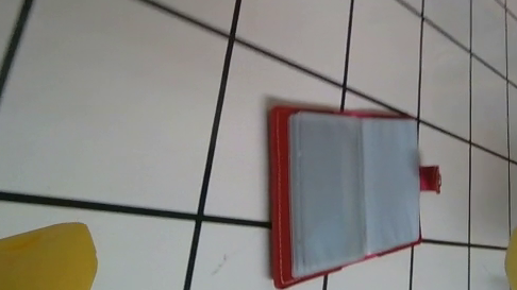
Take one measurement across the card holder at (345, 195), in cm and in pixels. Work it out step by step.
True size ≈ 10.2 cm
Edge pixels: (353, 111), (356, 263)
Size in the image = √((356 − 353)² + (263 − 111)²) = 152 px
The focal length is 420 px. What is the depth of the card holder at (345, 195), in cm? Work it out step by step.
Depth = focal length × true size ÷ size in the image = 420 × 10.2 ÷ 152 = 28.2 cm
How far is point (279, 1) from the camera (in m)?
0.273
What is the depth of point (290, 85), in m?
0.270
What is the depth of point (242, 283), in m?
0.227
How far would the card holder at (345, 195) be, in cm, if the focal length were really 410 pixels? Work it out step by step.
Depth = focal length × true size ÷ size in the image = 410 × 10.2 ÷ 152 = 27.5 cm
